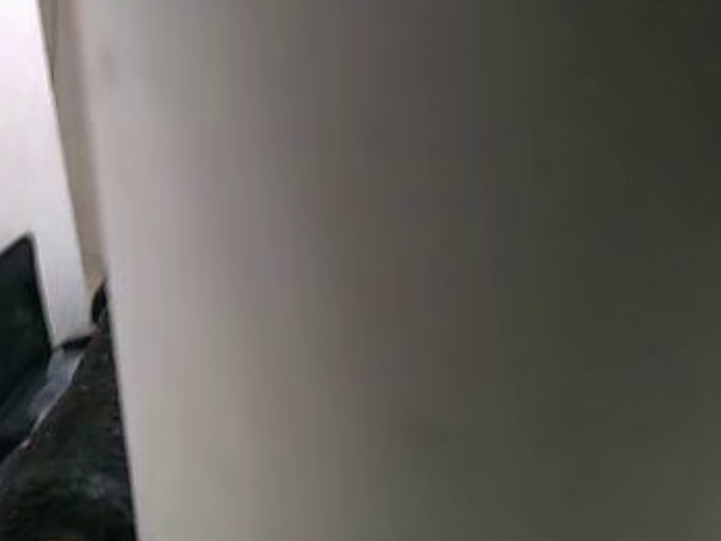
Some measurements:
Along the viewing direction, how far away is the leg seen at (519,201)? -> Its depth is about 2.1 in.
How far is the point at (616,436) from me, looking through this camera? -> Estimated at 2.3 in.
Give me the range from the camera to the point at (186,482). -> Looks like 2.6 in.
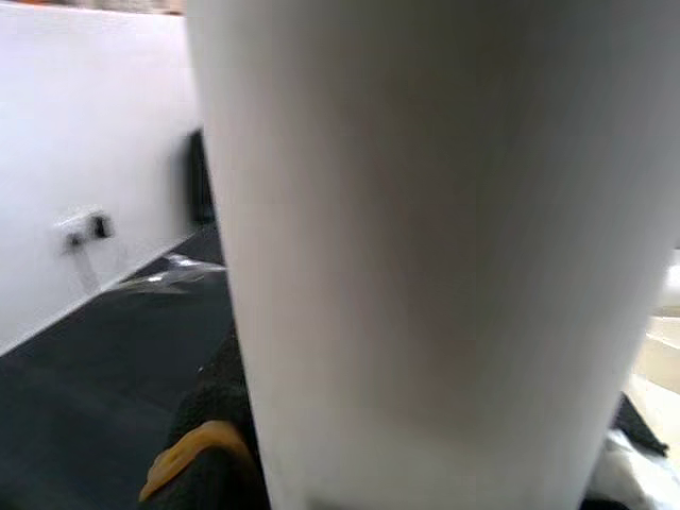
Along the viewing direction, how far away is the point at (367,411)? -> Its depth is about 2.4 in.
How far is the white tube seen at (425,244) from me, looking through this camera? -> Estimated at 2.0 in.
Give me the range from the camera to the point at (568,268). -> Looks like 2.0 in.
